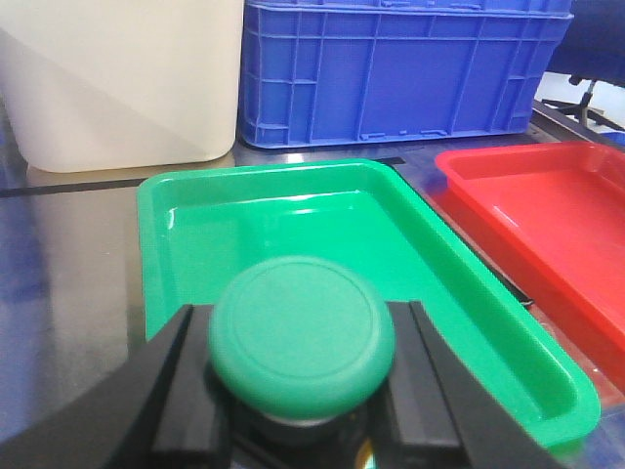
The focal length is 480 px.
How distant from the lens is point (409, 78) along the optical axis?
591 mm

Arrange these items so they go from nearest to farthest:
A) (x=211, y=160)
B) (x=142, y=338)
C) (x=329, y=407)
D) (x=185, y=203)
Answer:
(x=329, y=407), (x=142, y=338), (x=185, y=203), (x=211, y=160)

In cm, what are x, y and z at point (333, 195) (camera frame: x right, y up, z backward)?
(3.5, 1.9, -51.2)

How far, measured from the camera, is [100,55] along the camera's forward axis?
0.438 meters

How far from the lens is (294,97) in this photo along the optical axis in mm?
557

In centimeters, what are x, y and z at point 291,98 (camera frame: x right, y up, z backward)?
(-1.0, 13.3, -55.5)

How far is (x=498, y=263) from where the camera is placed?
44.2 centimetres

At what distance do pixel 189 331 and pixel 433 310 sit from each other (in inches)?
12.17

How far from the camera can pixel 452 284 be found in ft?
1.301

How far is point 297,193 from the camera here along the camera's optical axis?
1.654ft

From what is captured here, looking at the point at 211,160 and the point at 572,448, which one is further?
the point at 211,160

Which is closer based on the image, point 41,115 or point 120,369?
point 120,369

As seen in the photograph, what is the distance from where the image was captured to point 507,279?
422 mm

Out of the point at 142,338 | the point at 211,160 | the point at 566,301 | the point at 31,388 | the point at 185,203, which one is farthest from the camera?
the point at 211,160

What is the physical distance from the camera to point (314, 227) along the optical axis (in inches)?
18.27

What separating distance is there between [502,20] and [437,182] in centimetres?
21.4

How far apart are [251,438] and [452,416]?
0.038m

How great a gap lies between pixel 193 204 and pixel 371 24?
27.8 cm

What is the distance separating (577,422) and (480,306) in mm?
105

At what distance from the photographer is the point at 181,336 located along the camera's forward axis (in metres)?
0.100

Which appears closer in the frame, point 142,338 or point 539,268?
point 142,338

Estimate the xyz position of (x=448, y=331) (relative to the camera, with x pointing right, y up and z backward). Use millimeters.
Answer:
(111, -89, -363)

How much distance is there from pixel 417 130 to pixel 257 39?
0.817 ft
